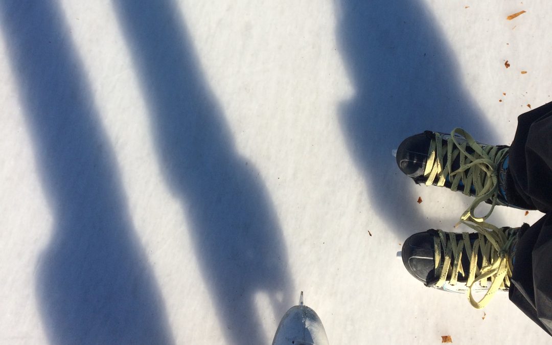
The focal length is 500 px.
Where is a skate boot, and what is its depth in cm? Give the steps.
Location: (460, 167)
Endpoints: (400, 143), (530, 208)
Apparent span = √((530 − 400)² + (208 − 143)²) = 145 px
Real span ≈ 23.0 cm
Depth = focal length × real span ÷ apparent span = 500 × 23.0 ÷ 145 = 79.3 cm
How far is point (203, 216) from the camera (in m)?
0.84
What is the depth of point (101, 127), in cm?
85.5
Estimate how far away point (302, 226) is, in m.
0.84
